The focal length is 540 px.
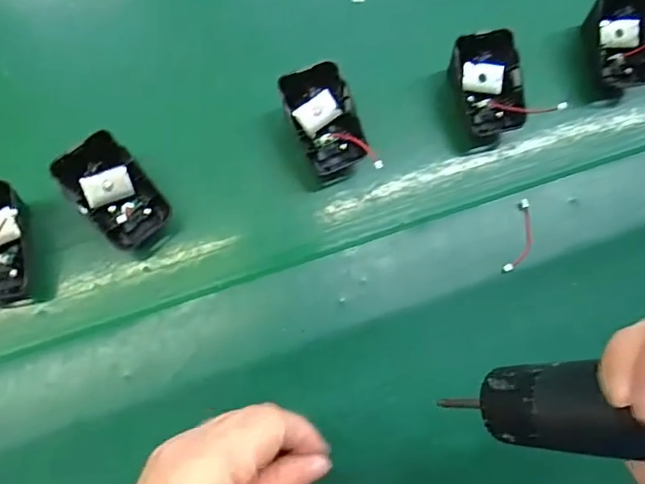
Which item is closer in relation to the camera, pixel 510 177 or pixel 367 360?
pixel 367 360

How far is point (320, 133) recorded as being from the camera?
36.7 cm

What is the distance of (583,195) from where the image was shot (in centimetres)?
37.4

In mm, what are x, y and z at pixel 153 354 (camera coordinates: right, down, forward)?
(-104, 69, 329)

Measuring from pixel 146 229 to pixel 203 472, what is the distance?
17.8 centimetres

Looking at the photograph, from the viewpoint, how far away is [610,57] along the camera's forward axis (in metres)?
0.394

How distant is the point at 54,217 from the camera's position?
1.175 ft

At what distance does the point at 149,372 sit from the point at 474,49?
300 mm

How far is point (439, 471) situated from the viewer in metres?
0.330

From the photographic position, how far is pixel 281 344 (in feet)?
1.115

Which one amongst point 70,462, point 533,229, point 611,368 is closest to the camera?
point 611,368

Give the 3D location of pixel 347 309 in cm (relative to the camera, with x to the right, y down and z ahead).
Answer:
(1.6, 4.4, 34.9)

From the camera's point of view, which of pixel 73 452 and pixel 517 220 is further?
pixel 517 220

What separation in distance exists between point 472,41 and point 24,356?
0.351 meters

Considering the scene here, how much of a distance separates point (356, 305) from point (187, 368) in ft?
0.371

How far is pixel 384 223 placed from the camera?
0.374 metres

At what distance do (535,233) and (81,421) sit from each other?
1.031ft

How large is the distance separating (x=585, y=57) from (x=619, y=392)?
1.033ft

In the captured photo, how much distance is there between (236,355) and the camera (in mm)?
336

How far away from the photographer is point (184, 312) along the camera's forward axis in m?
0.335

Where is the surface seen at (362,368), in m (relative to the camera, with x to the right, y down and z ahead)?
(0.026, 0.081, 0.346)

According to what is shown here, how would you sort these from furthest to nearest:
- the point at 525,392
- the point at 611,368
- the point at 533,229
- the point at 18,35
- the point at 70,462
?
the point at 18,35 > the point at 533,229 > the point at 70,462 > the point at 525,392 > the point at 611,368

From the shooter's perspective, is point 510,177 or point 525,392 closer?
point 525,392
